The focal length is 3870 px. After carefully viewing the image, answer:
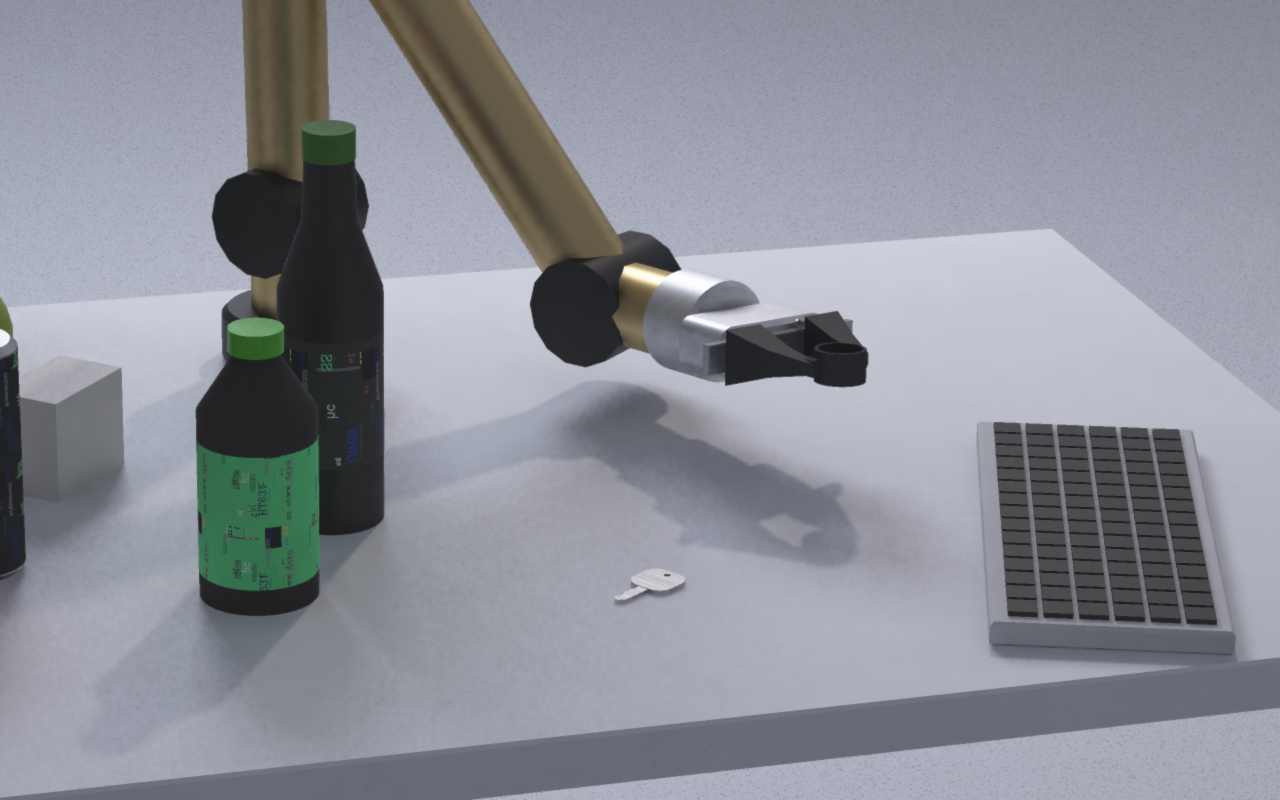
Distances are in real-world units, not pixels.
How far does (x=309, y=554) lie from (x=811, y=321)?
0.361m

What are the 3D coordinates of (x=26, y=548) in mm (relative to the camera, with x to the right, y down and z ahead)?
(-342, 83, 2163)

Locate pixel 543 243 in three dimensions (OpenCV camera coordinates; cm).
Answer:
(-5.9, -9.6, 236.9)

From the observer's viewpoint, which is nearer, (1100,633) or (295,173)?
(1100,633)

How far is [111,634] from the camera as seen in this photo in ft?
6.747

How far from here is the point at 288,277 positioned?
7.056ft

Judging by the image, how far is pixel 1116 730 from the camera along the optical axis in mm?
3520

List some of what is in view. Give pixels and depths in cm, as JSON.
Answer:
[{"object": "bottle", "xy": [337, 330], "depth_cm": 214.6}, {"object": "block", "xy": [70, 426], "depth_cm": 222.2}]

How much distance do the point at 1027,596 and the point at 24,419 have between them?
58.4 cm

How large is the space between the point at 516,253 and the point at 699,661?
2735 mm

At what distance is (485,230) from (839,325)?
2.576 meters

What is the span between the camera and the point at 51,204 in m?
4.893

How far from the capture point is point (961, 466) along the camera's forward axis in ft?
7.572

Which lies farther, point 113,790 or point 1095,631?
point 1095,631

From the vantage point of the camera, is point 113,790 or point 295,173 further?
point 295,173

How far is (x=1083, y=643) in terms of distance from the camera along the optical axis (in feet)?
6.764

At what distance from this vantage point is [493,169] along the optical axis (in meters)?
2.360

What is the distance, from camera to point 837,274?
2.634 metres
